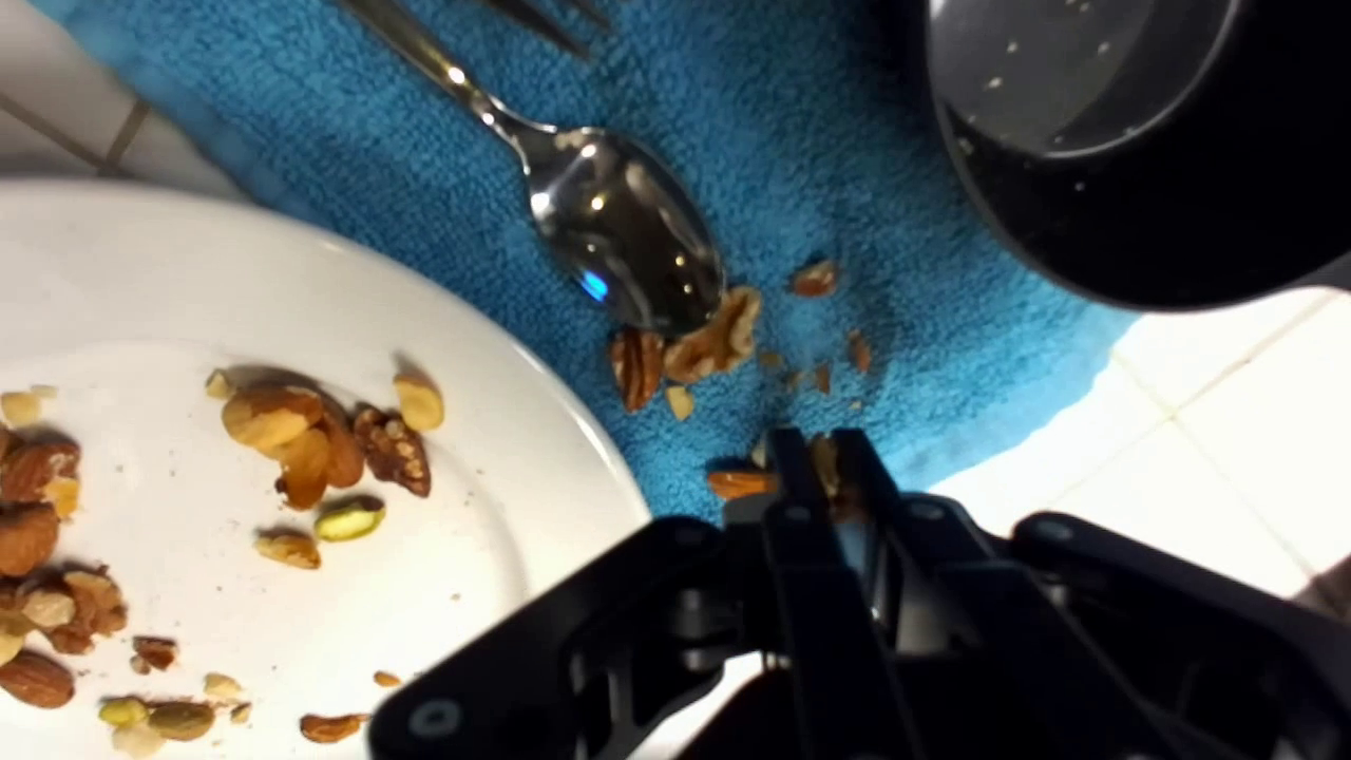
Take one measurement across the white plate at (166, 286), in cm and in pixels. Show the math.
Physical size ≈ 12.4 cm
Edges: (81, 470), (627, 470)
Size in the image = 627 − 81 = 546 px
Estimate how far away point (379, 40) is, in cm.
13.9
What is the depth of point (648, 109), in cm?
15.0
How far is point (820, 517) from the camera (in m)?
0.126
